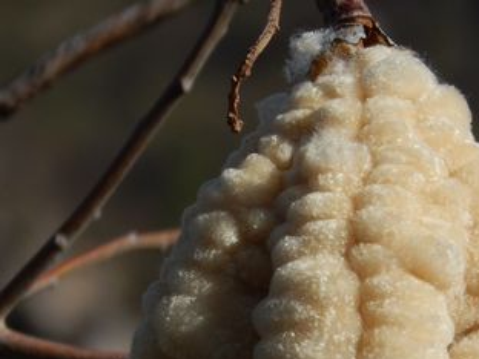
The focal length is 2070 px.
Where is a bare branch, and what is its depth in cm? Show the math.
Position in the image: (106, 255)
Opposite edges: (26, 292), (178, 230)
Size in pixels = sqrt((178 - 26)^2 + (292 - 230)^2) = 164 px
Physical size: about 4.1 cm
Depth = focal length * physical size / size in pixels = 2070 * 4.1 / 164 = 51.8 cm
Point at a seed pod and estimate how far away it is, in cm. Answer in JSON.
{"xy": [369, 313], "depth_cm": 35.9}
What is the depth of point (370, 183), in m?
0.371
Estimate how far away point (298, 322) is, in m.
0.359
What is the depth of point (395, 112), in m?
0.381
